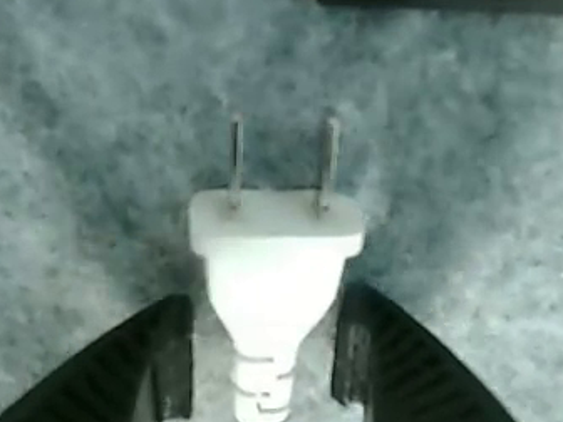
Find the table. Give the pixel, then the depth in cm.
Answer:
(545, 265), 12.3 cm

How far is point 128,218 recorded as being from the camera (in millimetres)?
120

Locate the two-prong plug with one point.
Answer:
[272, 258]

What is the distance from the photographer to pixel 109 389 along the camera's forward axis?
101mm

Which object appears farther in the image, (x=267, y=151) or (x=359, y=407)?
(x=359, y=407)

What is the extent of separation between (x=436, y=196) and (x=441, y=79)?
19 mm

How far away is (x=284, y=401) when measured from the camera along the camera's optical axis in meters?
0.133

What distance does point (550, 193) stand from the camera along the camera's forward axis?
11.7 cm

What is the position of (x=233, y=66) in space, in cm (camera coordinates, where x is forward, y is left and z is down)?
(10.8, 0.7, -2.1)

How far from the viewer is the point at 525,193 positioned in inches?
4.59

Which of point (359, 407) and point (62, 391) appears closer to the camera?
point (62, 391)

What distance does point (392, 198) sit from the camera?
0.386 ft

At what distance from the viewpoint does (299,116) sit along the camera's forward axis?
0.366 feet

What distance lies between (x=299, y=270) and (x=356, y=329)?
0.52 inches

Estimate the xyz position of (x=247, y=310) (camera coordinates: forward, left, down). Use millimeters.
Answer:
(122, 6, 16)

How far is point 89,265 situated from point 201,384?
31 millimetres

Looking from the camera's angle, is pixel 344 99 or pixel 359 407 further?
pixel 359 407

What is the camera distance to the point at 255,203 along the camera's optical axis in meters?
0.118

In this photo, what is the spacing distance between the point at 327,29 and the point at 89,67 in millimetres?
35
